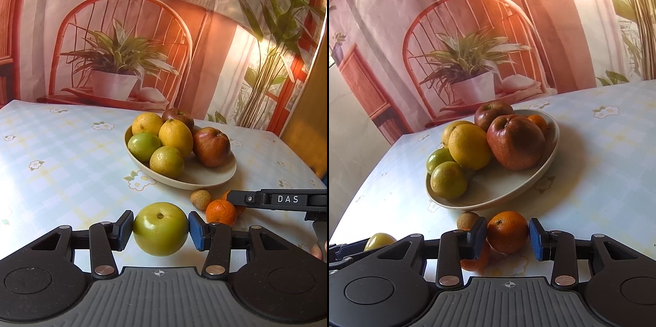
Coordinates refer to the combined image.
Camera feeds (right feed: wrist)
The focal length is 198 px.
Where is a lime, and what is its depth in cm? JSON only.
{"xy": [449, 180], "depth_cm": 23.1}
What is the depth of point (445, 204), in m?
0.233
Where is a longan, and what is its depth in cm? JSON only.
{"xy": [467, 220], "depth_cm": 17.8}
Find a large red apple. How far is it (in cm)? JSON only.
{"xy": [516, 141], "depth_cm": 20.8}
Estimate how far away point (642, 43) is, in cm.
31.4
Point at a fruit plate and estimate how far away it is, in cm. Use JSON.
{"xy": [550, 151], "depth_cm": 22.7}
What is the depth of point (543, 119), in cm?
26.1
